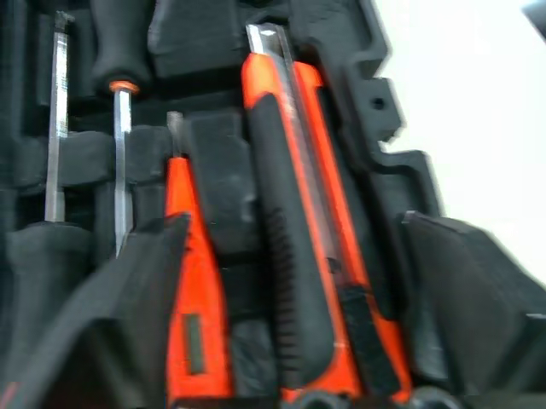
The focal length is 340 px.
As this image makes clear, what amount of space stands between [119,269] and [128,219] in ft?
0.148

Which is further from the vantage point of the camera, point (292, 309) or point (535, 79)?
point (535, 79)

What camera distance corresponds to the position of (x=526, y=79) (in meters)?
0.144

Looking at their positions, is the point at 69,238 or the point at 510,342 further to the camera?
the point at 69,238

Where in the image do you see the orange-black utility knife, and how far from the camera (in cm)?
[298,229], 9.8 cm

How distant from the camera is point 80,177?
11.3cm

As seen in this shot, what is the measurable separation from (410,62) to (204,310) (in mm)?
134

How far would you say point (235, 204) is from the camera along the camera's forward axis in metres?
0.110

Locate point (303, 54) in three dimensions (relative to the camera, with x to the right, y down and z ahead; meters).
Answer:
(0.012, -0.058, 0.128)

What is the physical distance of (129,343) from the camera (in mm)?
64

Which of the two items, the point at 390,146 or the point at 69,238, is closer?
the point at 69,238

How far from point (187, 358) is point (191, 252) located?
0.098ft

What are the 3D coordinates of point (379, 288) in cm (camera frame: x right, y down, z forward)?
(3.2, 2.4, 9.9)

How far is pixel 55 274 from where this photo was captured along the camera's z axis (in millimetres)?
100

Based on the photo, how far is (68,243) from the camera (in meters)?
0.105

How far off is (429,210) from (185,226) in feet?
0.239

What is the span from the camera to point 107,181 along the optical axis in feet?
0.375

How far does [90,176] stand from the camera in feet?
0.371

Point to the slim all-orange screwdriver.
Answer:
(191, 289)
